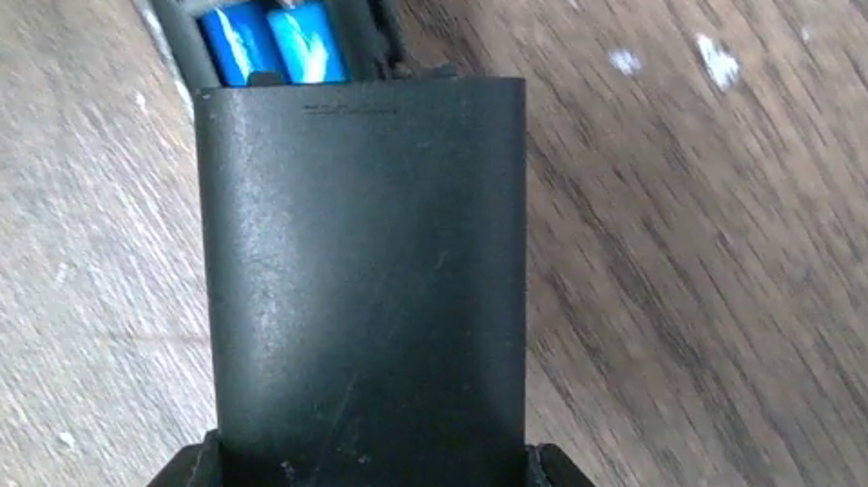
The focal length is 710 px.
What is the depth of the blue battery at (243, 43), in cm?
11.3
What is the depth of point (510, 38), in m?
0.136
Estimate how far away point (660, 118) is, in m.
0.132
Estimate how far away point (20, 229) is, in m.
0.156
